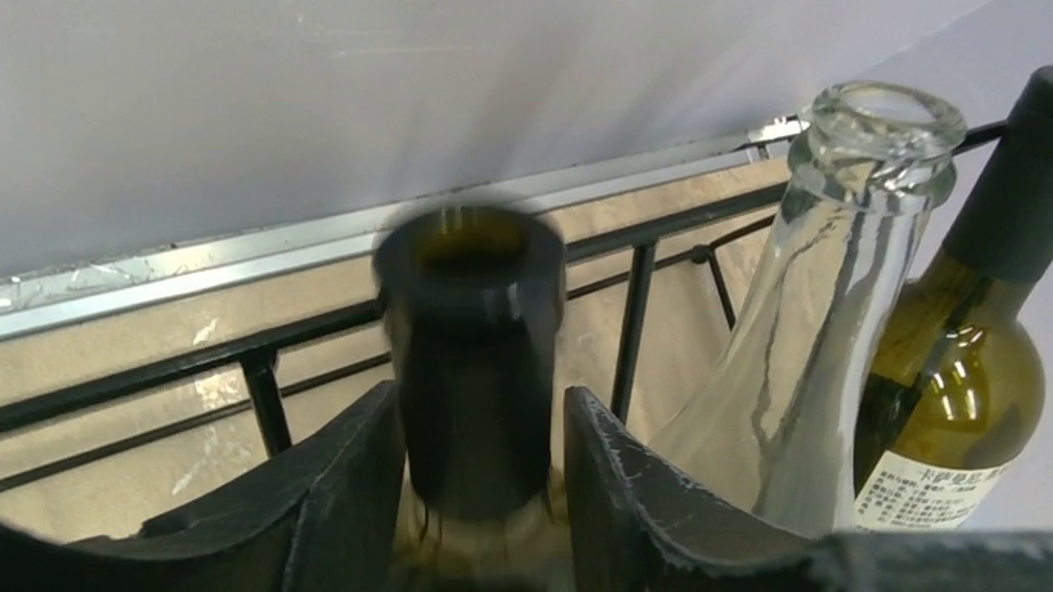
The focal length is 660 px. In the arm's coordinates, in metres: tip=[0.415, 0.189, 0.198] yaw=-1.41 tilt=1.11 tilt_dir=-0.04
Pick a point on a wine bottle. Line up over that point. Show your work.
Wine bottle: at (468, 362)
Spot straight below the gripper: (357, 420)
Gap right in the picture ≈ -0.019 m (measured parallel to the ground, though from here the point appears right of the landing spot)
Gap up in the picture ≈ 0.002 m
Picture right, in the arm's axes = (cos(yaw), sin(yaw)) = (cos(-1.41), sin(-1.41)) = (0.160, -0.987)
Picture up, in the arm's axes = (-sin(yaw), cos(yaw)) = (0.987, 0.160)
Move = gap right × picture right + gap up × picture up = -0.019 × (0.160, -0.987) + 0.002 × (0.987, 0.160) = (-0.001, 0.019) m
Target = tip + move = (0.415, 0.189) + (-0.001, 0.019) = (0.414, 0.208) m
Length of the move = √((-0.001)² + 0.019²) = 0.019 m
Already lined up (within 0.02 m)? 0.019 < 0.02, so yes
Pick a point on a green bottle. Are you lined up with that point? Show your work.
Green bottle: at (972, 362)
Spot straight below the gripper: (357, 420)
Gap right in the picture ≈ 0.167 m
Gap up in the picture ≈ 0.016 m
Picture right, in the arm's axes = (cos(yaw), sin(yaw)) = (cos(-1.41), sin(-1.41)) = (0.160, -0.987)
Picture up, in the arm's axes = (-sin(yaw), cos(yaw)) = (0.987, 0.160)
Move = gap right × picture right + gap up × picture up = 0.167 × (0.160, -0.987) + 0.016 × (0.987, 0.160) = (0.043, -0.162) m
Target = tip + move = (0.415, 0.189) + (0.043, -0.162) = (0.458, 0.027) m
Length of the move = √(0.043² + (-0.162)²) = 0.168 m
Lined up (within 0.02 m)? 0.168 ≥ 0.02, so no
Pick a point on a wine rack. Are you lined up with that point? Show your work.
Wine rack: at (266, 396)
Spot straight below the gripper: (357, 420)
Gap right in the picture ≈ -0.046 m
Gap up in the picture ≈ -0.002 m
Picture right, in the arm's axes = (cos(yaw), sin(yaw)) = (cos(-1.41), sin(-1.41)) = (0.160, -0.987)
Picture up, in the arm's axes = (-sin(yaw), cos(yaw)) = (0.987, 0.160)
Move = gap right × picture right + gap up × picture up = -0.046 × (0.160, -0.987) + (-0.002) × (0.987, 0.160) = (-0.009, 0.045) m
Target = tip + move = (0.415, 0.189) + (-0.009, 0.045) = (0.406, 0.234) m
Length of the move = √((-0.009)² + 0.045²) = 0.046 m
Lined up (within 0.02 m)? 0.046 ≥ 0.02, so no
